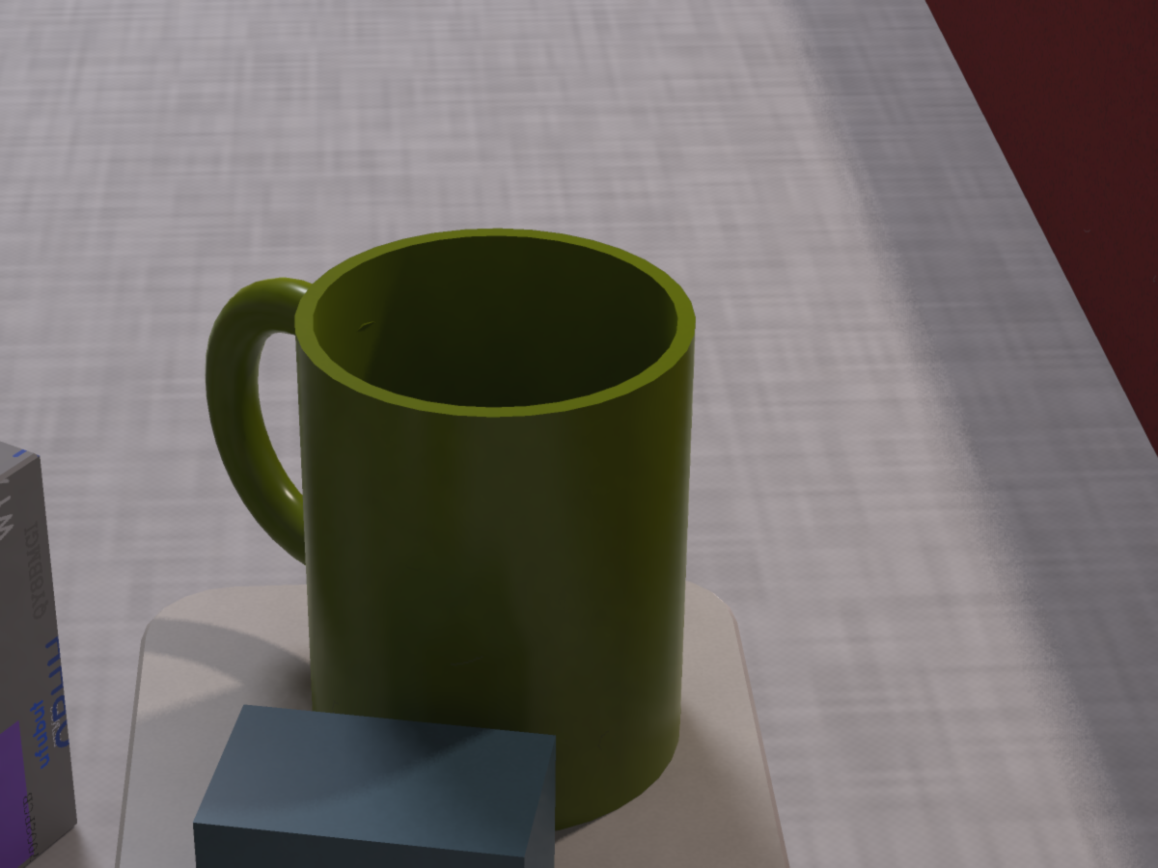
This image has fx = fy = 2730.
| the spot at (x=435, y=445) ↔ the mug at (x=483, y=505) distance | 13 mm |
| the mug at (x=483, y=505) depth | 434 mm |
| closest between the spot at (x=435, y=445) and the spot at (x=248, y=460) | the spot at (x=435, y=445) |
